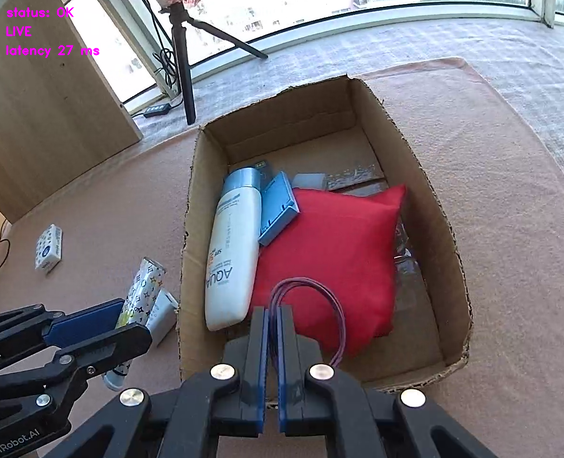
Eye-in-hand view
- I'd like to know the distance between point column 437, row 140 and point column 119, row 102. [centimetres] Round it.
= 48
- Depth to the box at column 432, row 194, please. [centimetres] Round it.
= 16
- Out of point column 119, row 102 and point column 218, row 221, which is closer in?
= point column 218, row 221
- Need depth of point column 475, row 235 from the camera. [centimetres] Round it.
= 20
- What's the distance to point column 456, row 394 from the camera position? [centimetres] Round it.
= 15
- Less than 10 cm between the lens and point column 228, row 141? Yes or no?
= no
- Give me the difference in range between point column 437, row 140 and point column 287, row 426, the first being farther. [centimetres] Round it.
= 20
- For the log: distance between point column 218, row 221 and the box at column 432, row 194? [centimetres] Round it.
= 16
